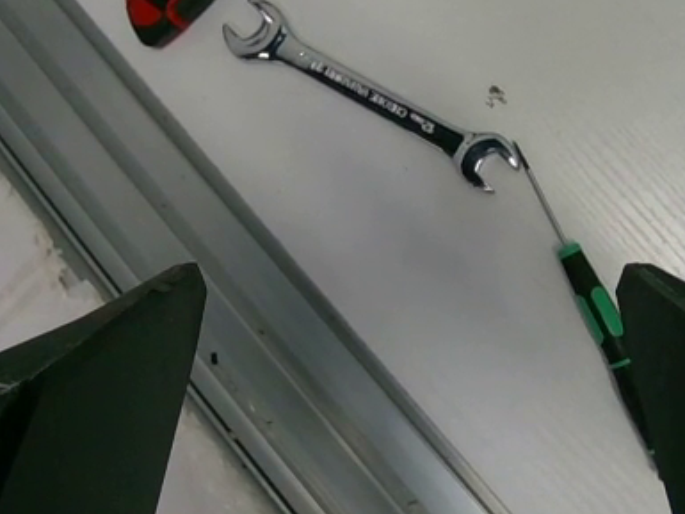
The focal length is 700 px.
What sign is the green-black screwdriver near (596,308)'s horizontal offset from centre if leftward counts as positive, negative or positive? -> Negative.
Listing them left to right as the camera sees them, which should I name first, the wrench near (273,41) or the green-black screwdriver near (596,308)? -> The wrench.
